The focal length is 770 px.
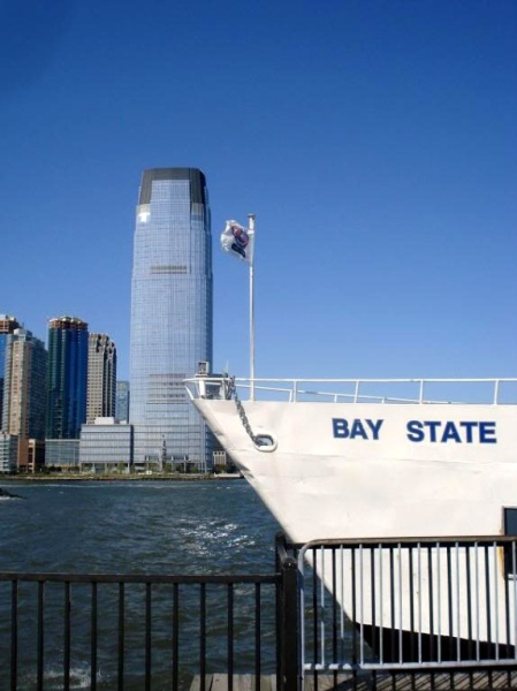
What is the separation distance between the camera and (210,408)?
10.6m

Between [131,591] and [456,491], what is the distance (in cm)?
1192

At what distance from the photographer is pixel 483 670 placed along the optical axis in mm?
7234

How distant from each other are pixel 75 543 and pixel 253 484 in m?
25.6

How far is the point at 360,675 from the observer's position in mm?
7797

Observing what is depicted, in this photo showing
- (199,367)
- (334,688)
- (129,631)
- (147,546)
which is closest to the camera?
(334,688)

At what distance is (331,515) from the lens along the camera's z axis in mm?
10289

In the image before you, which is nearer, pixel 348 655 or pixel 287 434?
pixel 287 434

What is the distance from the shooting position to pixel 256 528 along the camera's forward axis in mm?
40906

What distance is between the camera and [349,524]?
10.2 meters

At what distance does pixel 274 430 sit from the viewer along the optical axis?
1043 centimetres

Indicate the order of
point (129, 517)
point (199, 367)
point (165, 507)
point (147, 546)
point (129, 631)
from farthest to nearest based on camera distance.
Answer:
1. point (165, 507)
2. point (129, 517)
3. point (147, 546)
4. point (129, 631)
5. point (199, 367)

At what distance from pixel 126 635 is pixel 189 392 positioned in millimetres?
6200

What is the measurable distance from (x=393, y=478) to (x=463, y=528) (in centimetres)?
109

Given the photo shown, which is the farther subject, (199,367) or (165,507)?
(165,507)

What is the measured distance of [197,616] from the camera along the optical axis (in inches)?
628

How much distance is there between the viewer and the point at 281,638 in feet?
19.5

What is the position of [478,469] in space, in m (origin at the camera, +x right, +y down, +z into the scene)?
(2.81, 1.58, 9.87)

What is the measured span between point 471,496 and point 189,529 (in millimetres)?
33550

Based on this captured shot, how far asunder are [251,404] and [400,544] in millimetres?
4389

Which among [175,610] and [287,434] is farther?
[287,434]

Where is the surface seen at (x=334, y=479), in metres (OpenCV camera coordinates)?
(1.01, 1.78, 10.23)

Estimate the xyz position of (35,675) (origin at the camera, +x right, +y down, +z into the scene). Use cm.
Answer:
(-342, 505, 1183)
